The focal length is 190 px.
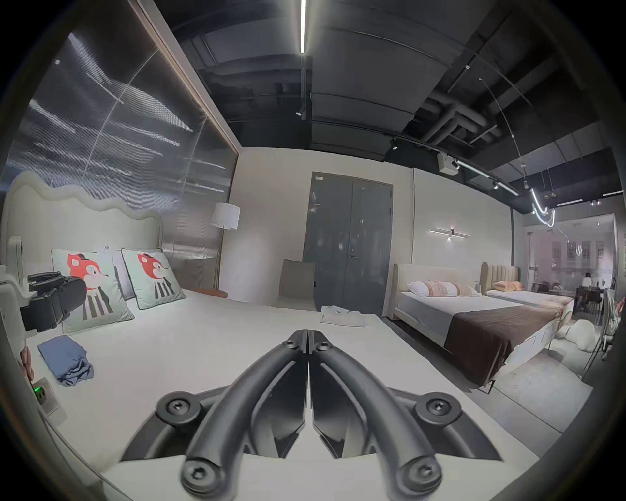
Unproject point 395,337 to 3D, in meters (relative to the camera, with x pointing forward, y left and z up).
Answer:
(0.912, -0.468, -0.488)

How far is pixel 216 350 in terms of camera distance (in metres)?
0.592

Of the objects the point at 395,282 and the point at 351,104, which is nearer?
the point at 351,104

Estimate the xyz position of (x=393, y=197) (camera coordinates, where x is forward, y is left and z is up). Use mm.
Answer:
(3022, -1426, 969)

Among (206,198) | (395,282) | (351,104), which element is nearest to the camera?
(351,104)

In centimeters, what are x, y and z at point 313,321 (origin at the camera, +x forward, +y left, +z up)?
(110.3, -0.5, -43.7)

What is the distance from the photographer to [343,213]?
297.9 centimetres

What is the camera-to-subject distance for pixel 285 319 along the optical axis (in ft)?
3.576

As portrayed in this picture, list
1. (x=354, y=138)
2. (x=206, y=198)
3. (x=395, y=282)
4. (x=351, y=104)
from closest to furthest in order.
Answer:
1. (x=351, y=104)
2. (x=206, y=198)
3. (x=354, y=138)
4. (x=395, y=282)

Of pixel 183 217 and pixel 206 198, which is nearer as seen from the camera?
pixel 183 217

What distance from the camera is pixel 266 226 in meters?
2.900

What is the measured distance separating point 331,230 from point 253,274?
1.436 meters

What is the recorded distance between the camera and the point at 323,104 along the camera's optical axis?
6.095 feet

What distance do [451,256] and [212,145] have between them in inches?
176.67

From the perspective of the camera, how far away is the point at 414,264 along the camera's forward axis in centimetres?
295.2

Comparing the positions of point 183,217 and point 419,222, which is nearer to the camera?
point 183,217

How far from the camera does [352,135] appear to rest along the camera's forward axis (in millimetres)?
2452

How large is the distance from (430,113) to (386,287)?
10.777 ft

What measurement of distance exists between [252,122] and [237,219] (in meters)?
2.252

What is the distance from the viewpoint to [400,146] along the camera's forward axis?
306.0 centimetres

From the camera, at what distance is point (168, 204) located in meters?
1.485

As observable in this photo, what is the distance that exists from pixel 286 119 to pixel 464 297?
4.427 meters

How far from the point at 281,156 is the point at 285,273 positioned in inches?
84.43
